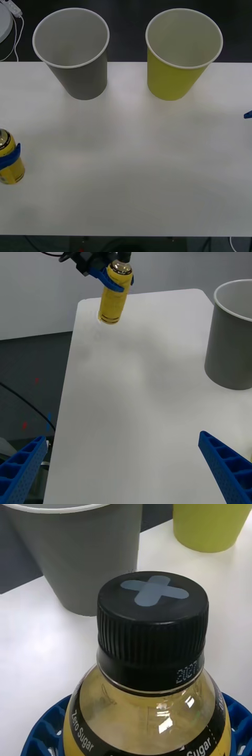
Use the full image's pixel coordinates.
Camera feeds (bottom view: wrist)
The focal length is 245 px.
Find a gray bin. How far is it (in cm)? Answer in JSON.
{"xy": [74, 523], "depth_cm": 27.3}
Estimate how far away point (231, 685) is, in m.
0.383
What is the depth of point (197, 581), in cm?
51.3
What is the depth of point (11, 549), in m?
1.615
